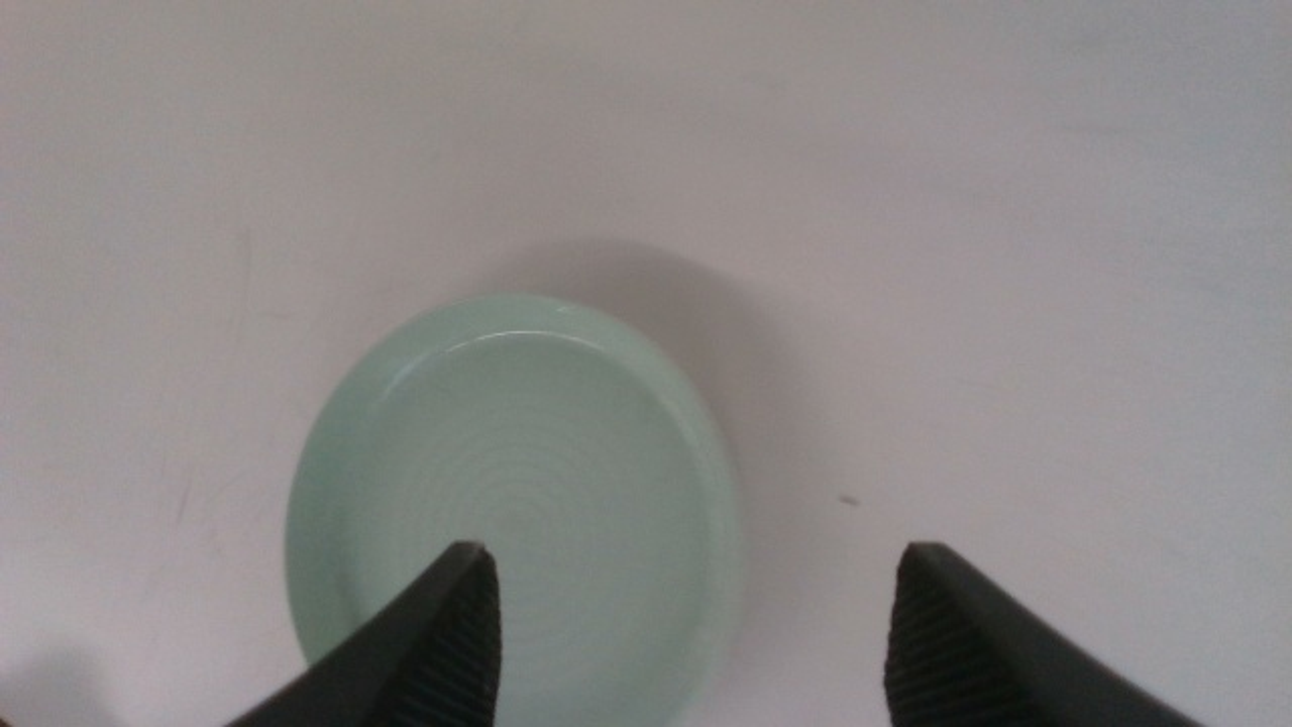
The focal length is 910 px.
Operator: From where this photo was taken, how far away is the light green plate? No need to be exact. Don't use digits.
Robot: three hundred sixty-nine millimetres
